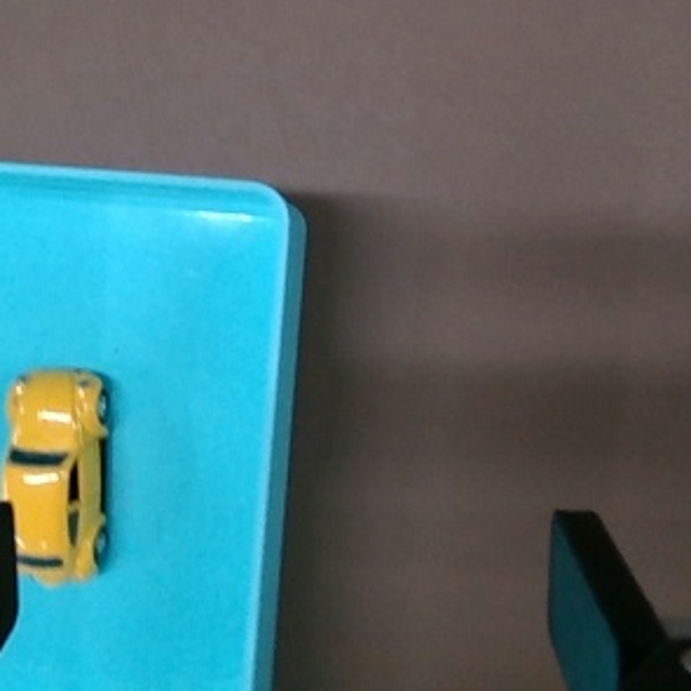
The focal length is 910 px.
Width of the car please. Answer in millimeters. Format: JSON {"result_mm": 49}
From the image, estimate how long the car really is. Answer in millimeters. Format: JSON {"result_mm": 101}
